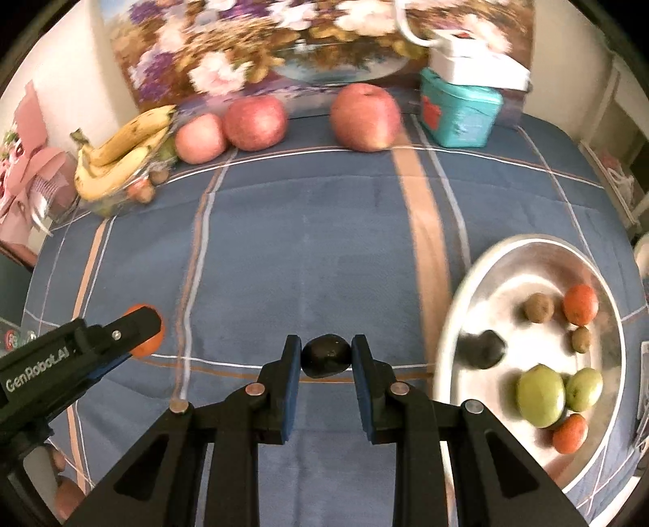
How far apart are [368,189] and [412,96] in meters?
0.18

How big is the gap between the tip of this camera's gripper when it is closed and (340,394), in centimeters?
5.0

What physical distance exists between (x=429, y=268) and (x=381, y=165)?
0.379 ft

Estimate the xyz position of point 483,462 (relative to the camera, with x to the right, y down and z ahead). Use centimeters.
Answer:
(4.2, 4.8, 4.1)

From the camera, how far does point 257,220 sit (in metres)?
0.22

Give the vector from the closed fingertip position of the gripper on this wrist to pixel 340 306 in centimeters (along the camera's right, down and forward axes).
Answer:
(1.1, -1.7, 4.9)

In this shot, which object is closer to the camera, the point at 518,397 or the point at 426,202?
the point at 518,397

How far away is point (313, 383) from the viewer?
0.16 meters

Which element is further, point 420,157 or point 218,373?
point 420,157

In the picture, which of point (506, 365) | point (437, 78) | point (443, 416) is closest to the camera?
point (443, 416)

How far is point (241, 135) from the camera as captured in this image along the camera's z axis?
0.23 meters

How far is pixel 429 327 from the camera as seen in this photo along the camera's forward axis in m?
0.16

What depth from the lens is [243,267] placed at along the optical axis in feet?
0.66

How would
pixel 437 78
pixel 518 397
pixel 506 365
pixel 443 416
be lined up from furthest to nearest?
pixel 437 78, pixel 506 365, pixel 518 397, pixel 443 416

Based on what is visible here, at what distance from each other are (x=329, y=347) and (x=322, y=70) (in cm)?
30.5

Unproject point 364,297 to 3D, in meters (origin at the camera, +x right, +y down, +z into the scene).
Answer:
(0.030, 0.014, 0.178)

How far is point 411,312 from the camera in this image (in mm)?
169

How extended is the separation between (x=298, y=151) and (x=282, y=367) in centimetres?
23.5

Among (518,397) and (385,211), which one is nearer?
(518,397)

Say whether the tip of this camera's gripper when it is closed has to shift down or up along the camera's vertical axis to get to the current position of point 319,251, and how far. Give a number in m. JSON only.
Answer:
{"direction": "up", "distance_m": 0.058}

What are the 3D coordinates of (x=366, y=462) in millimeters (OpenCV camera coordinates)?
(29, 125, 134)

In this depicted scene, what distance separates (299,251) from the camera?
199mm

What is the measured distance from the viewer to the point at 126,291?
0.21 m

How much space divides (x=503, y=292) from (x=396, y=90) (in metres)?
0.27

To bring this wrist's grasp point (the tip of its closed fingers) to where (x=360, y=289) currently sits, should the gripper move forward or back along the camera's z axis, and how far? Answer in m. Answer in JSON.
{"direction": "forward", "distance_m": 0.051}

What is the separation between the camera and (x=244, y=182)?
23.8 centimetres

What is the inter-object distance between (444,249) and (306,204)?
12.4cm
